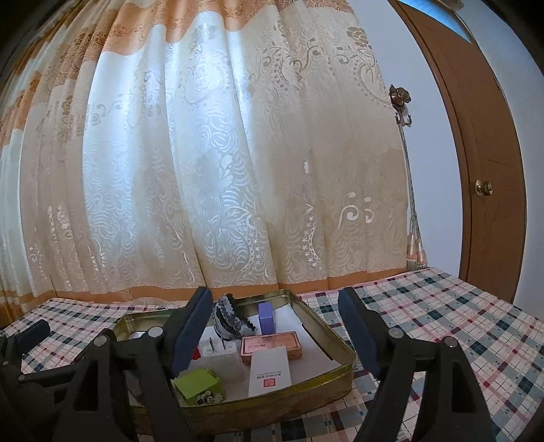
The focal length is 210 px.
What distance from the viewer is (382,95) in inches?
12.84

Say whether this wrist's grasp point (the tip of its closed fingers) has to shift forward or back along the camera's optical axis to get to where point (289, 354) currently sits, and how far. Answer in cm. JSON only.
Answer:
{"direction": "forward", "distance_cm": 9.4}

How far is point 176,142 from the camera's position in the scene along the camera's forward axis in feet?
1.14

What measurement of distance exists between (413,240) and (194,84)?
628 millimetres

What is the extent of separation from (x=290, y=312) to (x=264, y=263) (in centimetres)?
11.3

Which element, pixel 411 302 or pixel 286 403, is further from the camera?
pixel 411 302

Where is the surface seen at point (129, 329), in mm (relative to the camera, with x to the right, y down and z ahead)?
(-237, 156, 254)

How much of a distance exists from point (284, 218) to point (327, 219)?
3.27 inches

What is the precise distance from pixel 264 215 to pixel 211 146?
0.16 m

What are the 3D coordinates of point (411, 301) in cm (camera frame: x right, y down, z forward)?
(24.9, 12.1, 30.5)

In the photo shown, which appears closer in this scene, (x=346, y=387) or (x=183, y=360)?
(x=183, y=360)

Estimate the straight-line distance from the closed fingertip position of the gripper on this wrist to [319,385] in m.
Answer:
0.10

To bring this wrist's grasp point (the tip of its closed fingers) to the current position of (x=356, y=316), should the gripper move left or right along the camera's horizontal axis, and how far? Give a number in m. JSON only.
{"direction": "right", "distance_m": 0.036}

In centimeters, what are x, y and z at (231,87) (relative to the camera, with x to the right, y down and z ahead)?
(-8.2, -28.4, 32.5)

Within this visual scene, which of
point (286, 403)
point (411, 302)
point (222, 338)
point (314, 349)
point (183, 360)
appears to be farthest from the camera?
point (411, 302)

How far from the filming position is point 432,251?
429 mm

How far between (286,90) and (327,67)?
0.11m

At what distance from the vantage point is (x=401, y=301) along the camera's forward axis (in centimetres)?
31.8

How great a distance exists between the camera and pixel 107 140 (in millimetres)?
341

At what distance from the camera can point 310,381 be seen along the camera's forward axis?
0.456 feet

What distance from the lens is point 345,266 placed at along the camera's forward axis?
412mm

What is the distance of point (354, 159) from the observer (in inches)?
14.15

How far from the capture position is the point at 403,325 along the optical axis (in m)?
0.25

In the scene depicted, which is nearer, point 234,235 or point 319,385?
point 319,385

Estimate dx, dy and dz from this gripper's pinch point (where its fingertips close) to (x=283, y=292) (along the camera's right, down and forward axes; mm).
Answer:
(14, 60, 207)

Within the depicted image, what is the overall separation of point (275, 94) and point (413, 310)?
1.530 feet

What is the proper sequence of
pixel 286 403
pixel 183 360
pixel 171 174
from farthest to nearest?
pixel 171 174
pixel 286 403
pixel 183 360
